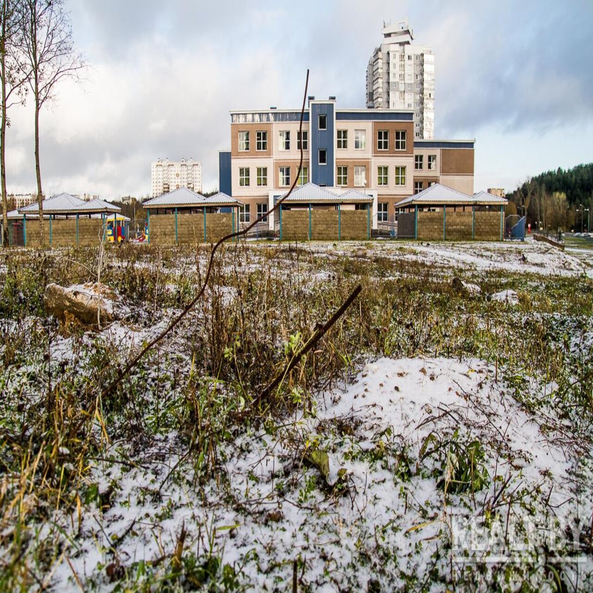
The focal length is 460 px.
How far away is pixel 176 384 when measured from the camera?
3.31 meters

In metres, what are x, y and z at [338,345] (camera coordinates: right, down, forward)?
(0.37, 0.43, 4.02)

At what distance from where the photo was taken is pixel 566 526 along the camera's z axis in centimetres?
219

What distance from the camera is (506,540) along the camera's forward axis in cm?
209

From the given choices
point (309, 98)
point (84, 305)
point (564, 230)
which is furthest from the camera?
point (564, 230)

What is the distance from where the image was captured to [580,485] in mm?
2492

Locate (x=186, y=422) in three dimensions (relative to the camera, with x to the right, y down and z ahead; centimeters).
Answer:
(-68, 78, 282)

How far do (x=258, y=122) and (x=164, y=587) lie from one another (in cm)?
4662

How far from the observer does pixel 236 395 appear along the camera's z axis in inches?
125

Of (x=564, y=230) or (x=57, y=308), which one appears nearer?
(x=57, y=308)

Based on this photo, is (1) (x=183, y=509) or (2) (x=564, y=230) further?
(2) (x=564, y=230)

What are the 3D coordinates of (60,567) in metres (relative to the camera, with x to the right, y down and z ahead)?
(-0.91, 1.05, 1.78)

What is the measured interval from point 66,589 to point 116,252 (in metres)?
10.8

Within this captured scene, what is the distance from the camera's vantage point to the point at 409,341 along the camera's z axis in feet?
14.9

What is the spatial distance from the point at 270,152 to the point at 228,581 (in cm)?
4585

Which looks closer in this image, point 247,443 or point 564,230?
point 247,443

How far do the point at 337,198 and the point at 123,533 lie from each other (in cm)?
2925

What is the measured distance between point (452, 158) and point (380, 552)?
180 ft

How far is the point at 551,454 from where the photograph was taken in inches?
108

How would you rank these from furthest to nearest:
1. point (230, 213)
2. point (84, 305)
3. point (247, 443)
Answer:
1. point (230, 213)
2. point (84, 305)
3. point (247, 443)

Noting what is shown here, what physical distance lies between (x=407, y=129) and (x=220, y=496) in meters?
47.5

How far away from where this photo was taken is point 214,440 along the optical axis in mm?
2627

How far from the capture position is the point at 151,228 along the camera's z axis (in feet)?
97.9
